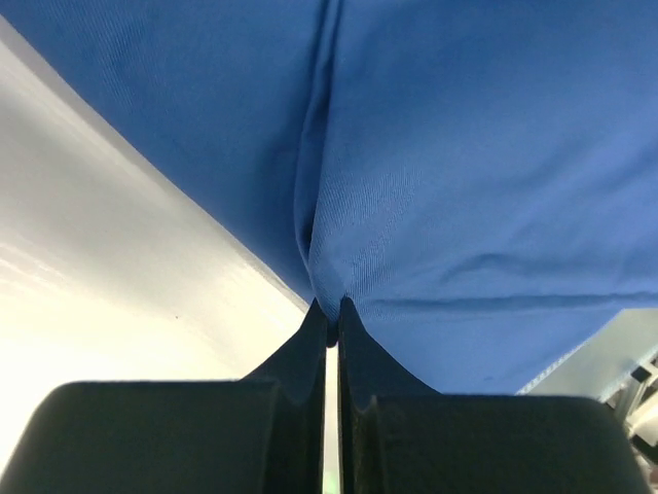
From this vantage point, how far off is pixel (282, 204)? -> Approximately 15 centimetres.
does pixel (63, 124) sit closer to the lens than pixel (438, 84) does -> Yes.
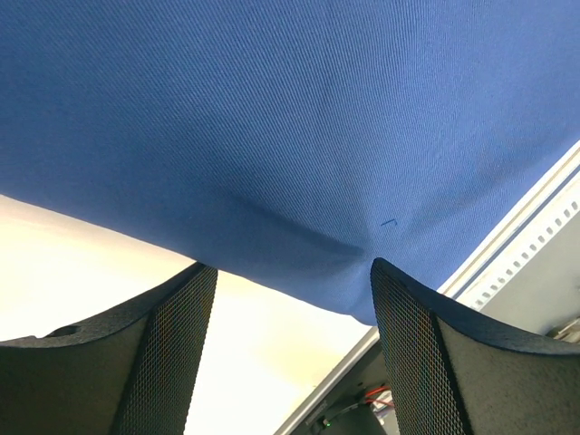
From this vantage point, how far off is pixel (280, 411)? -> Approximately 33 centimetres.
does pixel (449, 369) sit closer to the lens than pixel (555, 309) does -> Yes.
